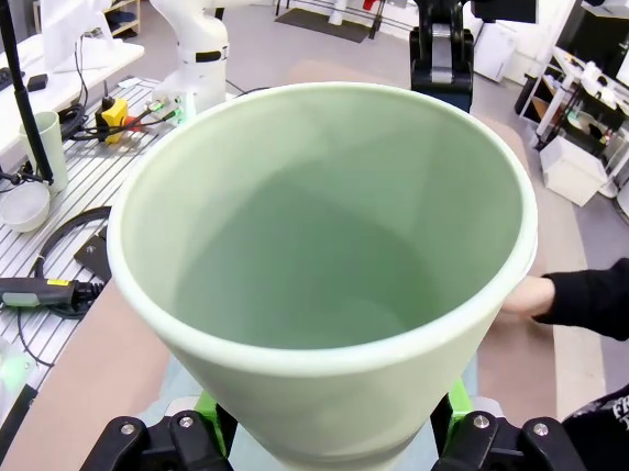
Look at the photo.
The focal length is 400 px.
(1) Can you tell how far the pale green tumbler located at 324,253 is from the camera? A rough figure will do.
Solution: Approx. 6 inches
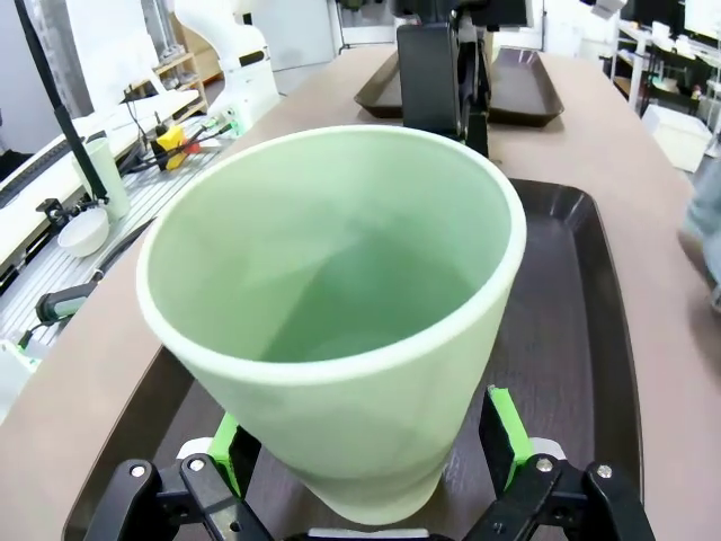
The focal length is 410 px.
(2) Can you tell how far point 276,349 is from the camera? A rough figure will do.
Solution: Approx. 5 inches
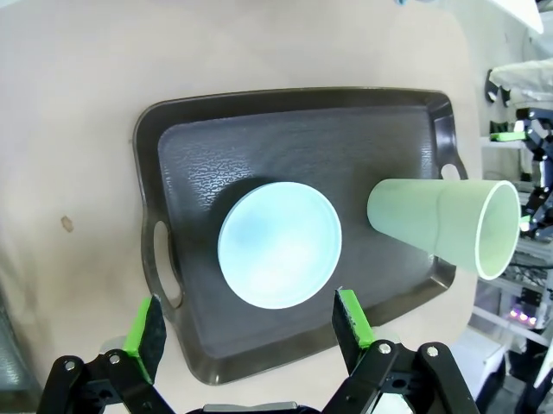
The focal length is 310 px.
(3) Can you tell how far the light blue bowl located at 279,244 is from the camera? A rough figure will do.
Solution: Approx. 10 inches
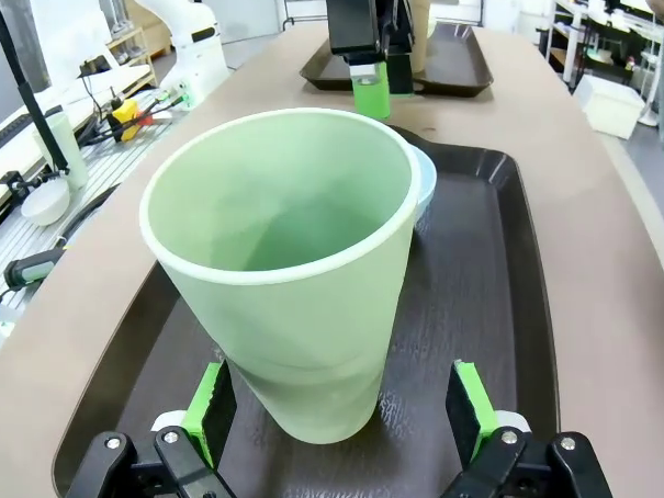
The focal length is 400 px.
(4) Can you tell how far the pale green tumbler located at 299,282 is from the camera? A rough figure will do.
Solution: Approx. 3 inches
